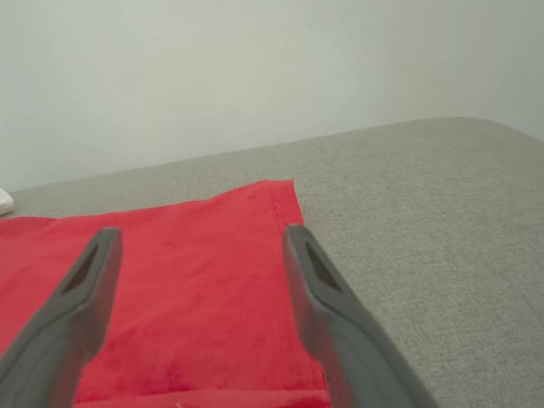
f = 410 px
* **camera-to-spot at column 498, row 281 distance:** 25 centimeters
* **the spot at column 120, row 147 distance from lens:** 61 centimeters
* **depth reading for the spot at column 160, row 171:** 44 centimeters
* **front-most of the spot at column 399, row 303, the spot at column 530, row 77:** the spot at column 399, row 303
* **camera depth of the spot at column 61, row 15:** 52 centimeters
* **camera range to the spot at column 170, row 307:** 23 centimeters
